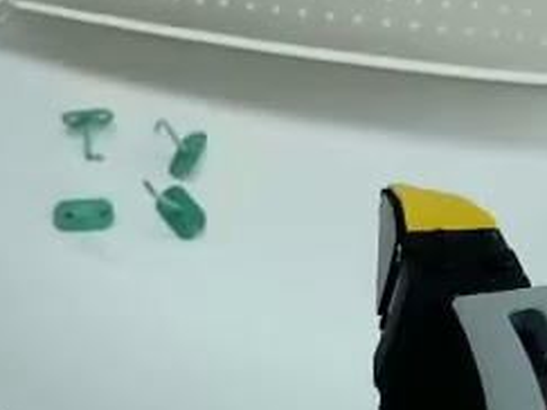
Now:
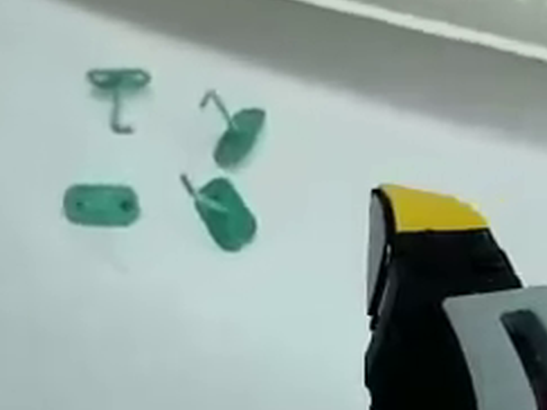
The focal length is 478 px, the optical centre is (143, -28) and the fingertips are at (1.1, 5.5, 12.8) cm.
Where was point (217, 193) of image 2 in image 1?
[173, 196]
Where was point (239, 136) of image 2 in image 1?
[187, 154]
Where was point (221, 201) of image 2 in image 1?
[177, 201]
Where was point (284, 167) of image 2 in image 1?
[228, 175]
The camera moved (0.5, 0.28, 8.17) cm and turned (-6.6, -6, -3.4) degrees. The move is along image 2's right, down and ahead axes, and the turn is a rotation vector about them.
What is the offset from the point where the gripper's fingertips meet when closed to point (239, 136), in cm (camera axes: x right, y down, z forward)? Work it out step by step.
In image 1: (187, 154)
Lens distortion: too large to triangulate
Depth ≈ 27.0 cm
Right of the camera ≈ 5.7 cm
Down from the camera ≈ 9.8 cm
From the fingertips = (right, down, depth) − fingertips = (5.7, 9.8, 27.0) − (1.1, 5.5, 12.8) = (4.6, 4.3, 14.2) cm
Between the fingers? no
